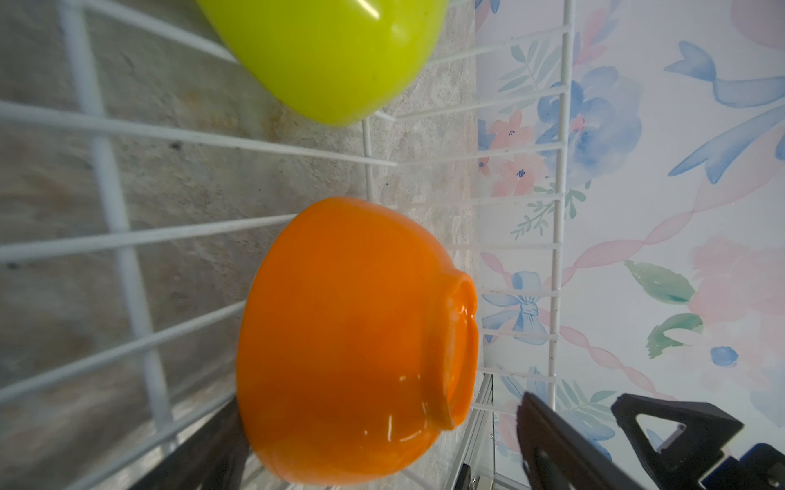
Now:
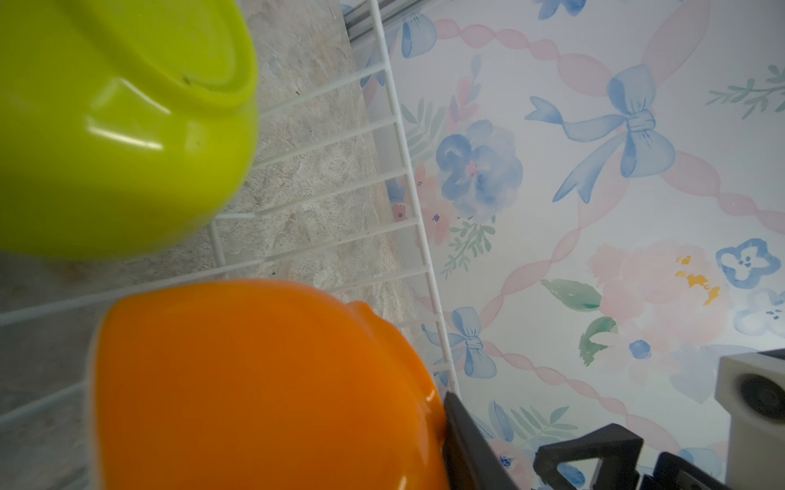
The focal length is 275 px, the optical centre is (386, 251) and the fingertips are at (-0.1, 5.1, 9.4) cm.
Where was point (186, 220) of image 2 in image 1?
[375, 98]
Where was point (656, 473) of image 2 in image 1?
[746, 458]
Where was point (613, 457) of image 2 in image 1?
[701, 428]
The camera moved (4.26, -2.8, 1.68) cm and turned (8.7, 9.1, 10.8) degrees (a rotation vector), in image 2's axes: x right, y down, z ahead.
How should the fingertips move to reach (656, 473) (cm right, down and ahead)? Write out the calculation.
In image 1: (746, 458)
Lens distortion: small
Corrected for the turn = (746, 458) rotated by (-8.7, -9.1, -10.8) degrees = (706, 418)
Disparity in y = 418 - 473 = -55 px
Pixels from centre = 418 - 251 = 167 px
Depth = (focal length * move down - pixels from centre * move ahead) / disparity = (275 * (-2.8) - 167 * 1.68) / (-55) = (-770 - 280.56) / (-55) = -1050.56 / (-55) = 19.1 cm
Right of the camera: about 18.9 cm
Down from the camera: about 14.5 cm
From the fingertips = (right, down, depth) - fingertips = (18.9, 14.5, 19.1) - (-0.1, 5.1, 9.4) = (19.0, 9.4, 9.7) cm
Would closing now pinch that exact spot? no
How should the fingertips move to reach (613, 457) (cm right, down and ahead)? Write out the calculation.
In image 1: (701, 428)
Lens distortion: small
Corrected for the turn = (701, 428) rotated by (-8.7, -9.1, -10.8) degrees = (664, 401)
Disparity in y = 401 - 457 = -56 px
Pixels from centre = 401 - 251 = 150 px
Depth = (focal length * move down - pixels from centre * move ahead) / disparity = (275 * (-2.8) - 150 * 1.68) / (-56) = (-770 - 252) / (-56) = -1022 / (-56) = 18.2 cm
Right of the camera: about 15.1 cm
Down from the camera: about 12.8 cm
From the fingertips = (right, down, depth) - fingertips = (15.1, 12.8, 18.2) - (-0.1, 5.1, 9.4) = (15.2, 7.7, 8.8) cm
Would closing now pinch that exact spot? no
